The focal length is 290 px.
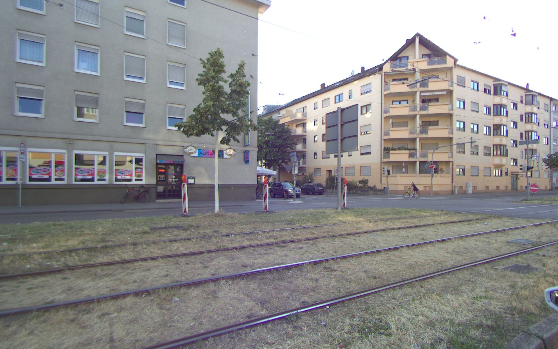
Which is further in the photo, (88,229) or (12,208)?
(12,208)

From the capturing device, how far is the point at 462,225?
8.98m

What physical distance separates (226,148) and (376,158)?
2418cm

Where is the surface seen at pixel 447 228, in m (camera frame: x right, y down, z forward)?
(4.86, 1.45, 8.37)

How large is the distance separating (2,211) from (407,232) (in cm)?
1630

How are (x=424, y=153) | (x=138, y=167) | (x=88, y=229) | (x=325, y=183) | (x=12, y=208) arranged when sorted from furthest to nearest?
(x=325, y=183), (x=424, y=153), (x=138, y=167), (x=12, y=208), (x=88, y=229)

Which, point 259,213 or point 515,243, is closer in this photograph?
point 515,243

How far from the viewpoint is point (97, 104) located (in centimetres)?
1694

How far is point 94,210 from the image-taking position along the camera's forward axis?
44.0 feet

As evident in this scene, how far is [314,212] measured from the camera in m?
11.2

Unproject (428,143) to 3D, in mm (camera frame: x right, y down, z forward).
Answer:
(18980, -4086, 36856)

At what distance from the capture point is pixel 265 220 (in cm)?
905

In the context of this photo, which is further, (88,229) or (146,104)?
(146,104)

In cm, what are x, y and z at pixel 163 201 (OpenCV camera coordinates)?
(-714, 148, 1742)

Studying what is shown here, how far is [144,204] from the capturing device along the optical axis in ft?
53.4

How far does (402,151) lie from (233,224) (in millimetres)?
31924

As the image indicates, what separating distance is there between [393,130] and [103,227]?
34644mm

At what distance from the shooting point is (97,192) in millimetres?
17007

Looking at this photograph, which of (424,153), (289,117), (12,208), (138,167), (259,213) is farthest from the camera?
(289,117)

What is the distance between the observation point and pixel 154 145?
18.6 meters

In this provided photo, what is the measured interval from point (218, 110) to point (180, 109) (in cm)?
1131

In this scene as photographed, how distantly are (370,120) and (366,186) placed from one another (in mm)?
9259

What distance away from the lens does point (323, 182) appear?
42.3m
